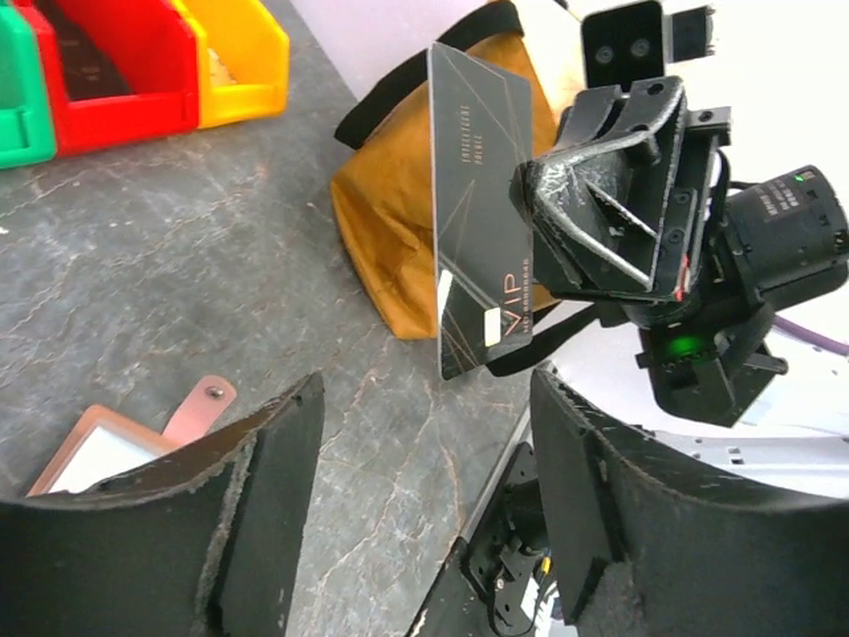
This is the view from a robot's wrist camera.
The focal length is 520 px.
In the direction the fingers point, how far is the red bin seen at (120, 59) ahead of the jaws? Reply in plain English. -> The fingertips would come level with the red bin seen at (120, 59) after a forward move of 31.5 centimetres.
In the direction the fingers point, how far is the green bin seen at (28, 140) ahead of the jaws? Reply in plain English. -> The fingertips would come level with the green bin seen at (28, 140) after a forward move of 17.7 centimetres.
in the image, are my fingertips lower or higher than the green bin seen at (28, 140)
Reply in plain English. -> The fingertips are lower in the image.
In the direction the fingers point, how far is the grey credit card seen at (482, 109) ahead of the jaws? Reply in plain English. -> The fingertips would come level with the grey credit card seen at (482, 109) after a forward move of 5.4 centimetres.
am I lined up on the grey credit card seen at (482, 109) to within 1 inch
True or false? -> False.
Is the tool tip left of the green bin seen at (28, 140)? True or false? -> False.
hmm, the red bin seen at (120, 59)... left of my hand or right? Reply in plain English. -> The side of the gripper that the red bin seen at (120, 59) is on is the left.
